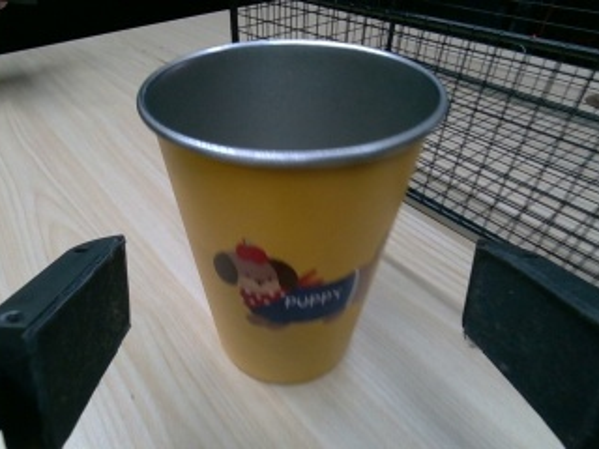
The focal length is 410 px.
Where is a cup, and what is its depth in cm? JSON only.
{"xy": [291, 216], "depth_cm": 10.1}
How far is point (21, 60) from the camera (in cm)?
49.7
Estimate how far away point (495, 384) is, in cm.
16.5
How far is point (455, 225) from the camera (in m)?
0.24
